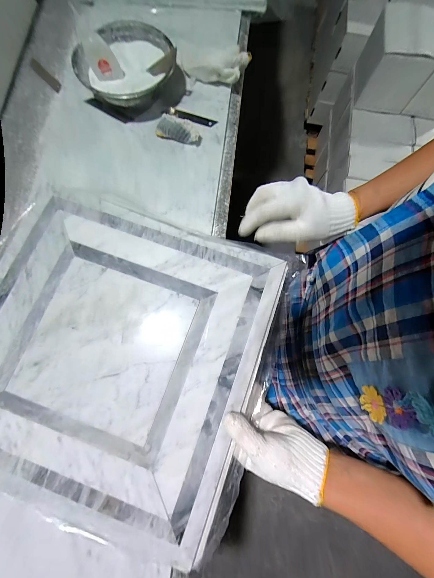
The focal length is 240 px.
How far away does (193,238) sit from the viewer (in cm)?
36.8

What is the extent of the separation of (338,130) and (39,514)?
1397mm

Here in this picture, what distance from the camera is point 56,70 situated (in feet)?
1.596

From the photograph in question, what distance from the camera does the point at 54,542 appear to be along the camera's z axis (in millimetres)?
286

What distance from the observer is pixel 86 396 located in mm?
317

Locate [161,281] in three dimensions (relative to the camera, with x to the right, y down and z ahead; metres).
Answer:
(-0.082, -0.011, 0.353)

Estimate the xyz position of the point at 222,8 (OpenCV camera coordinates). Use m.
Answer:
(0.014, -0.675, 0.578)

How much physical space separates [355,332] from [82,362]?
33.1 centimetres

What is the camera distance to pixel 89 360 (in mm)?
327

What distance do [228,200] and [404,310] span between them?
0.330 meters

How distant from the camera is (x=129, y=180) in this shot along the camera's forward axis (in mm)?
400

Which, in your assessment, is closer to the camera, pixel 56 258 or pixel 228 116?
pixel 56 258

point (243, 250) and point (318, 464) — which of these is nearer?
point (318, 464)

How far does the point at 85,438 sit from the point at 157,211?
0.336m

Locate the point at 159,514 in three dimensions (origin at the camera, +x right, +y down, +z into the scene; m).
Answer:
(-0.069, 0.269, 0.288)

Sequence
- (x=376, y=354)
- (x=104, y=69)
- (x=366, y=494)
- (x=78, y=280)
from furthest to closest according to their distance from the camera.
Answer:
(x=104, y=69), (x=78, y=280), (x=366, y=494), (x=376, y=354)

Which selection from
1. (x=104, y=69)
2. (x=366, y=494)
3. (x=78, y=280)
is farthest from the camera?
(x=104, y=69)

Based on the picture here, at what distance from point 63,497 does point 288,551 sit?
3.753ft

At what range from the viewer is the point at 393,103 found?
946 mm

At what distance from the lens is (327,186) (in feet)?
3.462

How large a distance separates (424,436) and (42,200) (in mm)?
526

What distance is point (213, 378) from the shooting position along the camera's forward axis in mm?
323
